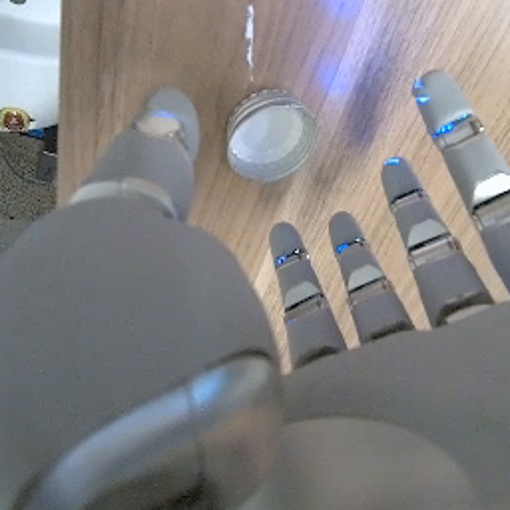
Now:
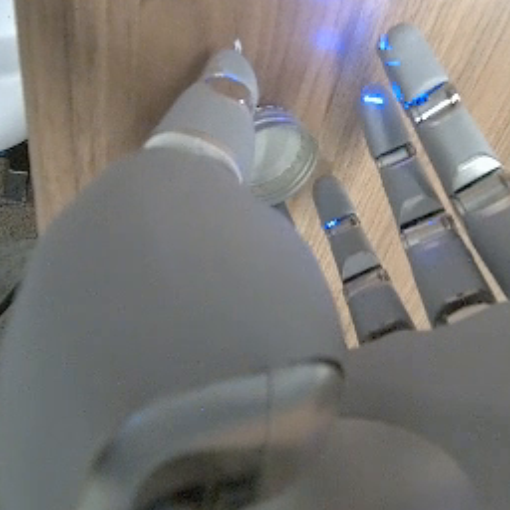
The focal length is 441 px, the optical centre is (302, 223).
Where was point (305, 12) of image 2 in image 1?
out of view
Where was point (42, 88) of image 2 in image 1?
[77, 21]
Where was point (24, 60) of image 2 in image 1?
out of view
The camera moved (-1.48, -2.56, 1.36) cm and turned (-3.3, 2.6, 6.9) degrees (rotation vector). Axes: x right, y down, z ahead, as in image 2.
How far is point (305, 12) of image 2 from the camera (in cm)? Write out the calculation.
Same point in image 1: out of view, so can't triangulate
Depth ≈ 15.4 cm
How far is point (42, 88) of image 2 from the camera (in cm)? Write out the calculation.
Same point in image 1: (77, 21)
Lens distortion: small, but non-square pixels can throw off triangulation
Depth ≈ 13.2 cm
